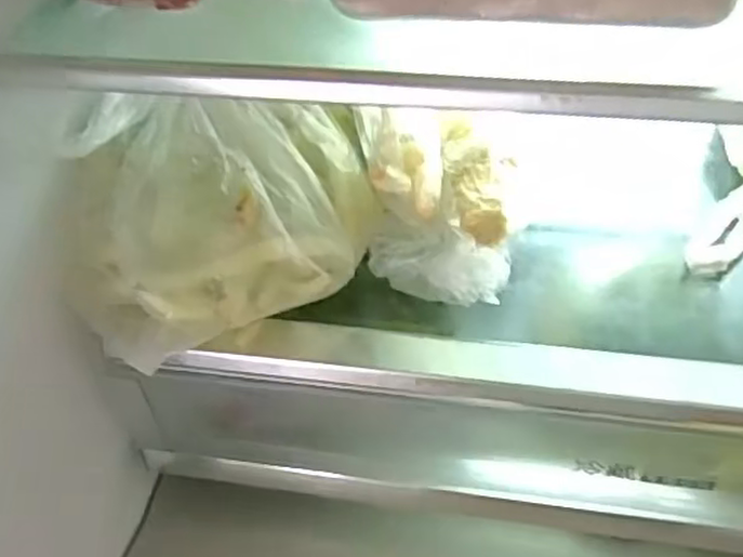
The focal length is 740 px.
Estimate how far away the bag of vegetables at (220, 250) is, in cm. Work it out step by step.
Endpoints: (71, 230), (370, 230)
Real size ≈ 16.9 cm
Size in pixels = 370 − 71 = 299 px
Depth = focal length × real size ÷ size in pixels = 740 × 16.9 ÷ 299 = 41.8 cm
